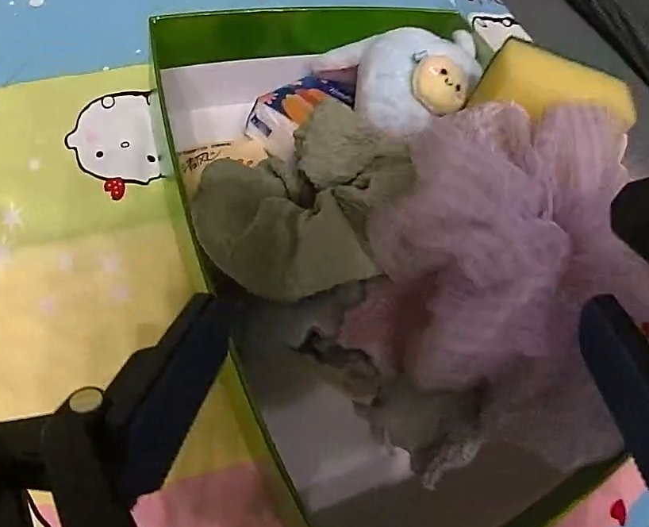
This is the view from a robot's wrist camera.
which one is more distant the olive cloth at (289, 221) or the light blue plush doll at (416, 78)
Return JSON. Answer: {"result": "light blue plush doll"}
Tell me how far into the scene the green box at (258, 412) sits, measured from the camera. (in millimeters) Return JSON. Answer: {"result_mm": 139}
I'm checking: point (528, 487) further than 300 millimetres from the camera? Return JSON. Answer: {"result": false}
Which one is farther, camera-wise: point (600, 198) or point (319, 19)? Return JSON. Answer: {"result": "point (319, 19)"}
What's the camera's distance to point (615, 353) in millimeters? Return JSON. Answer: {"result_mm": 82}
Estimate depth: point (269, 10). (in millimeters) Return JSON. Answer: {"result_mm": 235}
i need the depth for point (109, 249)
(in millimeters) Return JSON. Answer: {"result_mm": 228}
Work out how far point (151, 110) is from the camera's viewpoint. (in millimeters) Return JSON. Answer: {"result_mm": 256}
